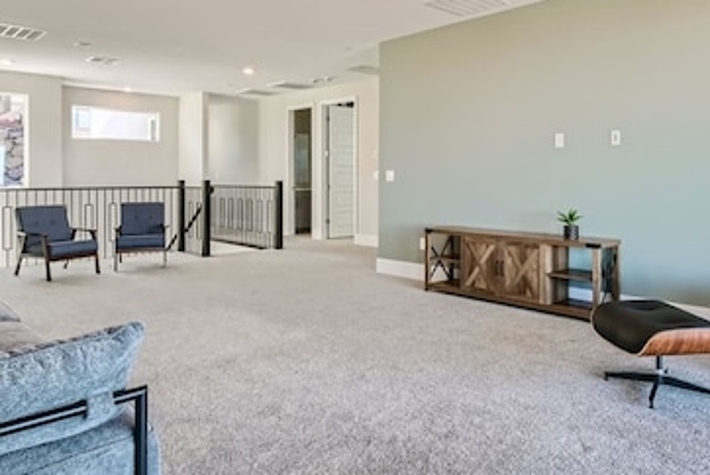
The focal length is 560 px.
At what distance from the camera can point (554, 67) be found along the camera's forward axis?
15.2 ft

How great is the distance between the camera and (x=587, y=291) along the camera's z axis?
4585 millimetres

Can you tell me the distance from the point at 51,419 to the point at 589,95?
4.33 meters

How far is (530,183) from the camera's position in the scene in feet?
16.2

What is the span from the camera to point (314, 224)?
31.7ft

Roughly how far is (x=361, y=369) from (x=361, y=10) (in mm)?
3263

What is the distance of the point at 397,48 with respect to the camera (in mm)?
6000

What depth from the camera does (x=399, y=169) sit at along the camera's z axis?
622 cm

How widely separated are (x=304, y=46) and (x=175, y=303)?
3.13 meters

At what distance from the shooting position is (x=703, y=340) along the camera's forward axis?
8.33 ft

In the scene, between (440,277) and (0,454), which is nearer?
(0,454)

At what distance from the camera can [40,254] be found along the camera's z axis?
6.46 metres

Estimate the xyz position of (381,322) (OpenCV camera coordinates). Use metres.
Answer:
(0.22, 0.63, 4.33)

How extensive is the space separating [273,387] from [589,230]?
294 cm

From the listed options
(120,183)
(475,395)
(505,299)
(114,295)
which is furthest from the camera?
(120,183)

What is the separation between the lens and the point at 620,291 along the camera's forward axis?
4.34 m

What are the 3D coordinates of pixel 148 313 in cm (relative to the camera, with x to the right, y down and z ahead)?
(-166, 59, 482)

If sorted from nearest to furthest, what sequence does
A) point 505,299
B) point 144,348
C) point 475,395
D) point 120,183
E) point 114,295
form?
point 475,395 → point 144,348 → point 505,299 → point 114,295 → point 120,183

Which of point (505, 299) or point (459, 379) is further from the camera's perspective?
point (505, 299)

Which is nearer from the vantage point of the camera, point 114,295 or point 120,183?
point 114,295

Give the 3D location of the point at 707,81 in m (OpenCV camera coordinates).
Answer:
(2.56, -1.13, 3.72)

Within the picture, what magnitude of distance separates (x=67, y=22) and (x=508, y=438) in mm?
5543

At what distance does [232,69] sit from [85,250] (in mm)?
3061
